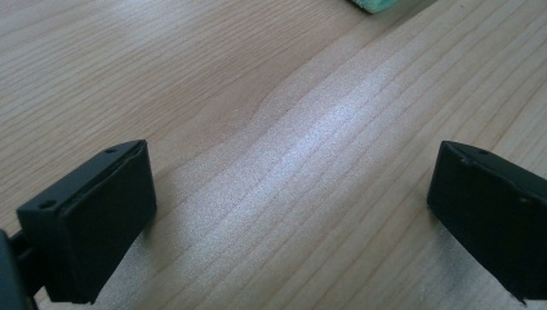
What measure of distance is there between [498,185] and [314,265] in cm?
5.4

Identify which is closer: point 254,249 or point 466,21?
point 254,249

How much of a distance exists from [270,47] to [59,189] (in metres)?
0.095

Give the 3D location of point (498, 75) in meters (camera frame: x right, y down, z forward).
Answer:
(0.095, -0.034, 0.118)

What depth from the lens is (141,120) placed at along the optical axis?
108mm

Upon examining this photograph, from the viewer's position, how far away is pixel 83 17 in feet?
0.420

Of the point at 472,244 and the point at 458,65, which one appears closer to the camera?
the point at 472,244

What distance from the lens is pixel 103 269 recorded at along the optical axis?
64 mm

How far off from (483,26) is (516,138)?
5.8cm

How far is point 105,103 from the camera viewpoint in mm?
110

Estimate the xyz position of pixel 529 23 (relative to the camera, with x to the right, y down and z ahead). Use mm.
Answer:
(119, -61, 130)

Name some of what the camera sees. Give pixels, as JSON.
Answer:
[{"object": "green cloth", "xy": [377, 7]}]

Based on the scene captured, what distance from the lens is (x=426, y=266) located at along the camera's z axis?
89mm

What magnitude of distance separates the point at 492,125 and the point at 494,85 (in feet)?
0.066

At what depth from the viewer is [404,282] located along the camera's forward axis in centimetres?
8.7

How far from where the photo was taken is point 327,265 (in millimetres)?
89

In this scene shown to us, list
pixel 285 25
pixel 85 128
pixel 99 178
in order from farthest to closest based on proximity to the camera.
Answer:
pixel 285 25 → pixel 85 128 → pixel 99 178

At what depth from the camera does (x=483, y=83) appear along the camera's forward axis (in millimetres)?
116
